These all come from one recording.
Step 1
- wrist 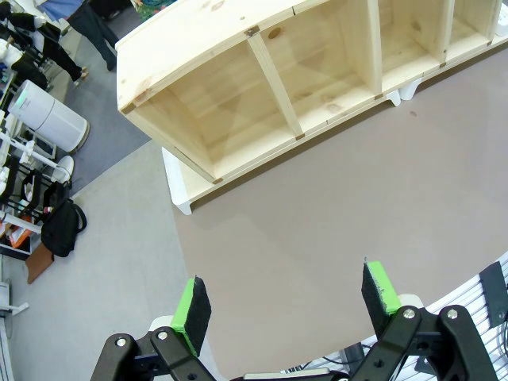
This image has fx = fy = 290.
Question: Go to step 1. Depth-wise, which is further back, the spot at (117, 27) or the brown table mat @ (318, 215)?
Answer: The spot at (117, 27)

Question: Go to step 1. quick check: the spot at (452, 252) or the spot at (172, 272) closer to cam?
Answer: The spot at (452, 252)

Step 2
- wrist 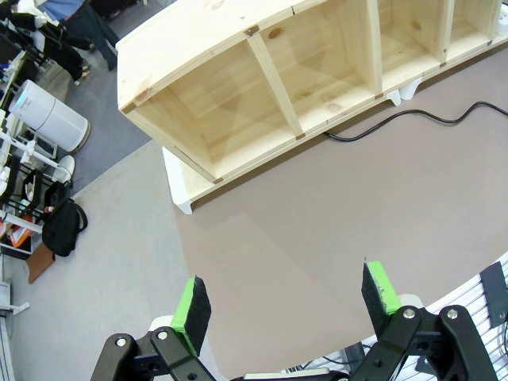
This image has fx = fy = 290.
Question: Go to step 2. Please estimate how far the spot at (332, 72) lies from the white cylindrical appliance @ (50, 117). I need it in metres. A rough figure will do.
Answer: 2.6 metres

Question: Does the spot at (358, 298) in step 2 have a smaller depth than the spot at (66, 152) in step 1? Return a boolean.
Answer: True

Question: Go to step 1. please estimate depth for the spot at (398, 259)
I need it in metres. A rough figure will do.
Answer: 0.5 metres

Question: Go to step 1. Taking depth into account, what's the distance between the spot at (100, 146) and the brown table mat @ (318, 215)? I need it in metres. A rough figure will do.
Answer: 2.4 metres

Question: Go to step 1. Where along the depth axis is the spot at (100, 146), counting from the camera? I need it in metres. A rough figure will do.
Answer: 2.3 metres

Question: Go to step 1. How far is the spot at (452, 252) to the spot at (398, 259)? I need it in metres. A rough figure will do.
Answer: 0.1 metres

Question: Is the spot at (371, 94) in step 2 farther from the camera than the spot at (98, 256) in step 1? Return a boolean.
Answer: False

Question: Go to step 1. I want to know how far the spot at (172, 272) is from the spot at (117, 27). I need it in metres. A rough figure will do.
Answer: 3.4 metres

